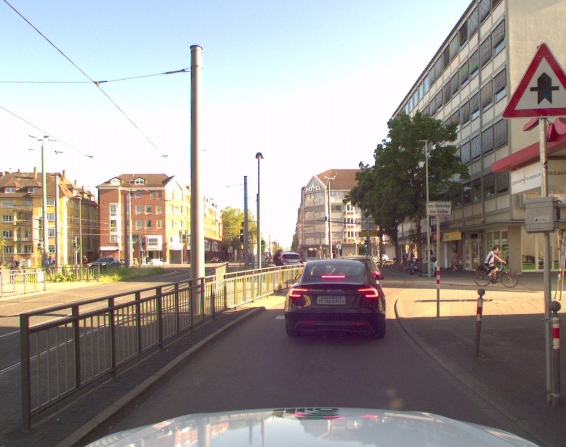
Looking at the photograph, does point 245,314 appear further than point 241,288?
No

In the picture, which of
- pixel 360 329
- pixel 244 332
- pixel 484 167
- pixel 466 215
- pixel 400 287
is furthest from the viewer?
pixel 466 215

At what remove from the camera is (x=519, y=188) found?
877 centimetres

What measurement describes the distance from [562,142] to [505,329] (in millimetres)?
3474

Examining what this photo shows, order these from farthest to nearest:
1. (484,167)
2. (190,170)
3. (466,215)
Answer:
(466,215) > (484,167) > (190,170)

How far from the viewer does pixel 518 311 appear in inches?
378

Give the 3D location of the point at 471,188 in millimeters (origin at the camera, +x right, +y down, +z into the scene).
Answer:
(14431, -2586, 30677)

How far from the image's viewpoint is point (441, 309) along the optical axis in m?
10.3

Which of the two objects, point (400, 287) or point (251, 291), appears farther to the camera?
point (400, 287)

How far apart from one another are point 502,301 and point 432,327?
533cm

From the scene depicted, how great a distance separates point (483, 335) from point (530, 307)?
174 inches

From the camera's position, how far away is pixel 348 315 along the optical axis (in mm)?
6735

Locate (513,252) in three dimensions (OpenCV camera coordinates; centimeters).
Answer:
(1427, 182, 2451)

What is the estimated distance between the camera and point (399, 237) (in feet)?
147

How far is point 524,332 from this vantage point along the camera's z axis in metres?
7.10

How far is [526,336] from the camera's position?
6.75m

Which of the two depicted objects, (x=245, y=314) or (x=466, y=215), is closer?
(x=245, y=314)

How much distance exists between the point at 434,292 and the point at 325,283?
374 inches

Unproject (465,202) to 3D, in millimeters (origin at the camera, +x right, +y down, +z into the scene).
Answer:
(14510, -1562, 31741)

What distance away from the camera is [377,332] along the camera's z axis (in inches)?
285

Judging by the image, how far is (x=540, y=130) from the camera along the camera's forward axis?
13.3 feet

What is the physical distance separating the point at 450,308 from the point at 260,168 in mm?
7107

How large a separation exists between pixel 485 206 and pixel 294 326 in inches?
1020
